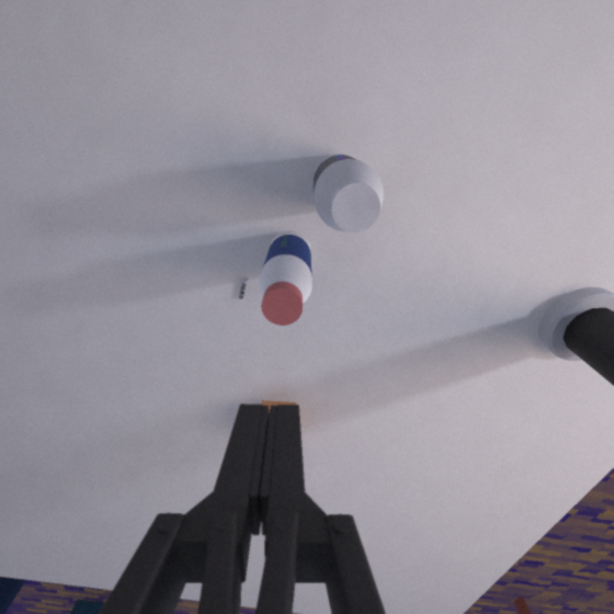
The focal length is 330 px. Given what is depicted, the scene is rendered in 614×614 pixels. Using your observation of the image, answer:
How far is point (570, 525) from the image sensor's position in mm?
2037

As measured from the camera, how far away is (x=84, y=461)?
50.8 cm

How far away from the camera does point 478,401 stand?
452mm

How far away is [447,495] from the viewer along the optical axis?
1.787ft

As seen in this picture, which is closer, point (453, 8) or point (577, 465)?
point (453, 8)

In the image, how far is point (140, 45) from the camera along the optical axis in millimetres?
274

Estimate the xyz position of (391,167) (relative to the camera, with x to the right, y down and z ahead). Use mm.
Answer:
(81, -134, 317)

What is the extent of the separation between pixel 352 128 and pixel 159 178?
0.621ft

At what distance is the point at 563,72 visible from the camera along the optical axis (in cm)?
28.3

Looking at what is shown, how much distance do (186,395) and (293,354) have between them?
15.9 centimetres

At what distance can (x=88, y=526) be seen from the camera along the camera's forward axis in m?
0.59

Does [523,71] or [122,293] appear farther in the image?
[122,293]

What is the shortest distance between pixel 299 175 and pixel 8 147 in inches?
10.75

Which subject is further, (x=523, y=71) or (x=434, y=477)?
(x=434, y=477)

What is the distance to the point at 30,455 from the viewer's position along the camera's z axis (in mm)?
502

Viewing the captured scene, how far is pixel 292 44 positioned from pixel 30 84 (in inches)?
9.02

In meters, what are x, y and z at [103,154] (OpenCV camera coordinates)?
(-0.191, -0.144, 0.312)
